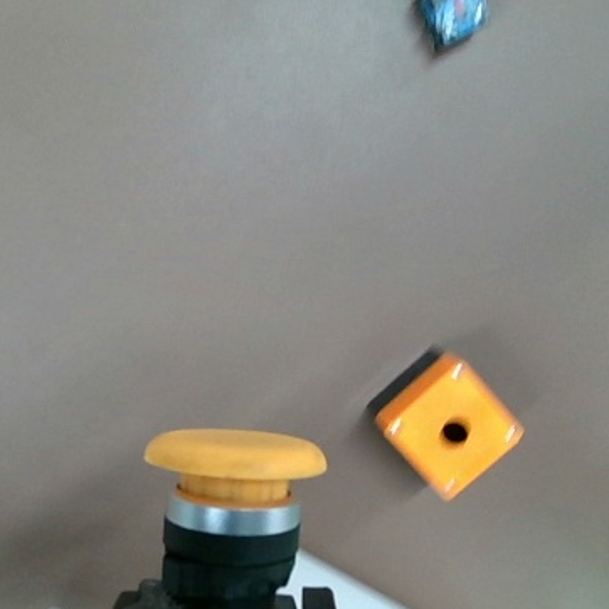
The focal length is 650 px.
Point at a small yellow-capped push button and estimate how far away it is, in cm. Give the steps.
Pixel: (246, 468)
Edges: (164, 467), (325, 467)
Span in pixels = 325 − 164 = 161 px
True span ≈ 3.4 cm
Distance from the camera = focal length × true span ÷ span in pixels = 650 × 3.4 ÷ 161 = 13.7 cm
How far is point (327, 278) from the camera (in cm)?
50.7
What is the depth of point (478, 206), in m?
0.500
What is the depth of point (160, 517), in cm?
55.1
